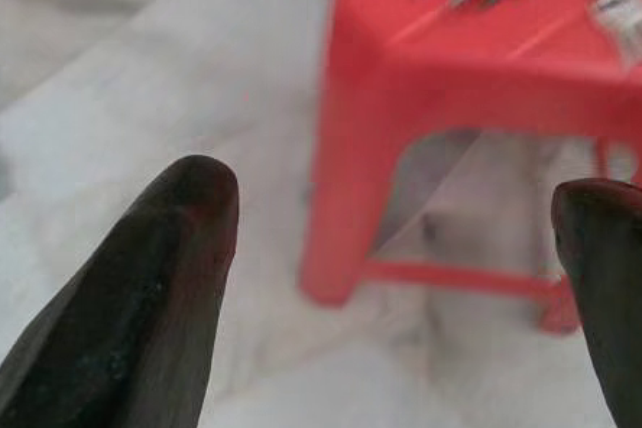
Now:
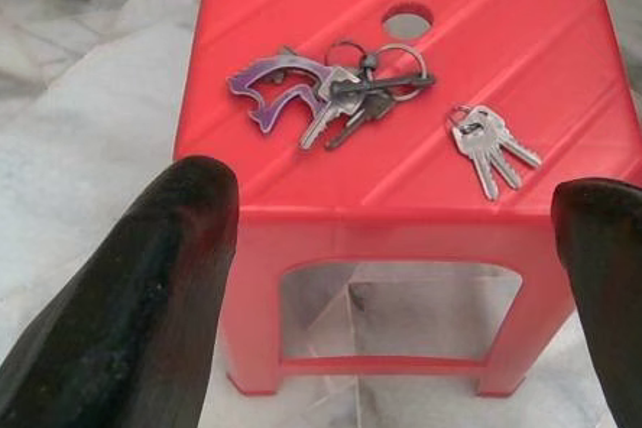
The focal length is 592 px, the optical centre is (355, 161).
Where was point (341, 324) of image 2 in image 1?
[411, 250]
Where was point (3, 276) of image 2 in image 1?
[95, 174]
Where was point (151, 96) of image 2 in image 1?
[240, 23]
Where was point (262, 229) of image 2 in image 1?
[409, 76]
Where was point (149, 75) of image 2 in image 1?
[240, 4]
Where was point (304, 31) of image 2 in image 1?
out of view
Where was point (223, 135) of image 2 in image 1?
out of view
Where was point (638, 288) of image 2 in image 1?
on the gripper
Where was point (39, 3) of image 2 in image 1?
out of view
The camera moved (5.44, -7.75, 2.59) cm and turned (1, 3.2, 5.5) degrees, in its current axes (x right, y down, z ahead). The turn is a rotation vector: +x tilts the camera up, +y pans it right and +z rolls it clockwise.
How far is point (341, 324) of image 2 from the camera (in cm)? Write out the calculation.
Same point in image 1: (411, 250)
Lens distortion: small
Without the rotation = (411, 250) rotated by (-1, -3.2, -5.5) degrees = (387, 256)
Shift in y = 256 - 324 = -68 px
Pixels from centre = 256 - 161 = 95 px
Depth = (focal length * move down - pixels from centre * move ahead) / shift = (592 * (-7.75) - 95 * 2.59) / (-68) = (-4588 - 246.05) / (-68) = -4834.05 / (-68) = 71.1 cm
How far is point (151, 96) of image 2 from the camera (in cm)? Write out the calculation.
Same point in image 1: (240, 23)
Lens distortion: small
Without the rotation = (240, 23) rotated by (-1, -3.2, -5.5) degrees = (193, 45)
Shift in y = 45 - 96 = -51 px
Pixels from centre = 45 - 161 = -116 px
Depth = (focal length * move down - pixels from centre * move ahead) / shift = (592 * (-7.75) - (-116) * 2.59) / (-51) = (-4588 - (-300.44)) / (-51) = -4287.56 / (-51) = 84.1 cm
